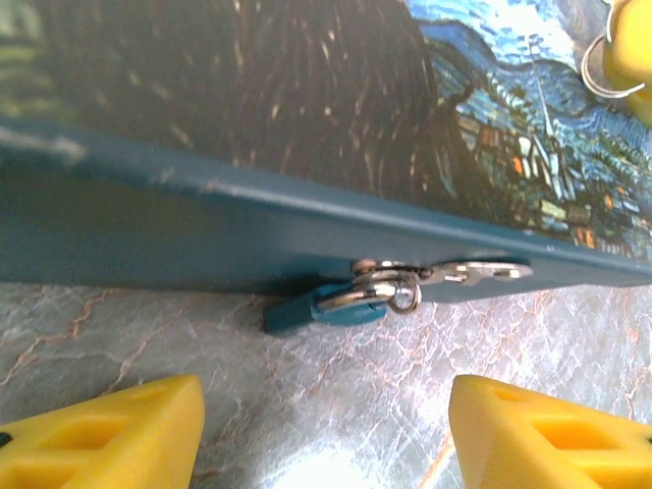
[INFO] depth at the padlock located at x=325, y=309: 3.7 in
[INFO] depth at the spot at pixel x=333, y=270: 3.2 in
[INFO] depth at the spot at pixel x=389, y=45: 2.1 in
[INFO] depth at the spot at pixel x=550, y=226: 2.6 in
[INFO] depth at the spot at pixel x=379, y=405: 5.2 in
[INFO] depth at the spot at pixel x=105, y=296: 3.7 in
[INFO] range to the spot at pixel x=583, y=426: 2.7 in
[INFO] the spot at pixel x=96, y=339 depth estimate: 3.6 in
